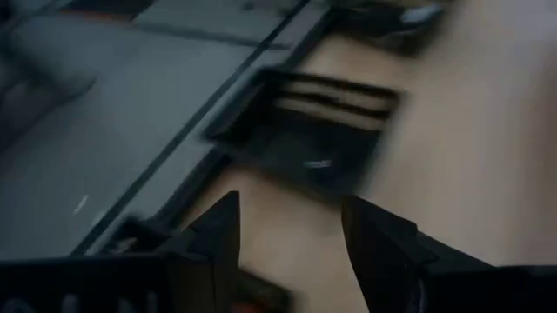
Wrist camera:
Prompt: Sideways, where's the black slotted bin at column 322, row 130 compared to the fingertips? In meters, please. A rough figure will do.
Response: right by 0.03

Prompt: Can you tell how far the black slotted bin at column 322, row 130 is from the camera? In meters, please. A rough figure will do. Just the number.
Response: 0.29

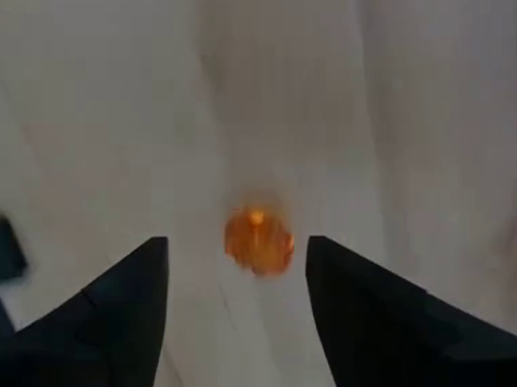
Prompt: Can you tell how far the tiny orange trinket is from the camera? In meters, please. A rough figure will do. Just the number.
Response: 0.15

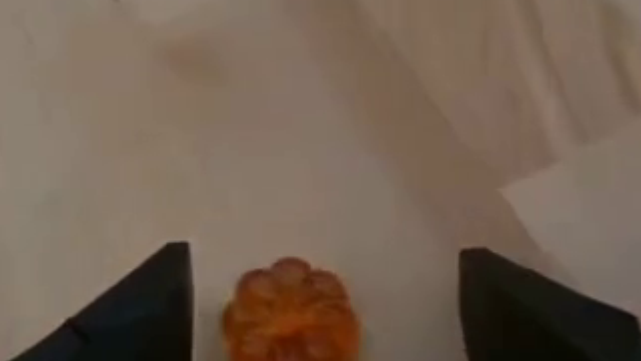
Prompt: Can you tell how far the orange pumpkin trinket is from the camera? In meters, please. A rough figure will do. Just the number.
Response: 0.11

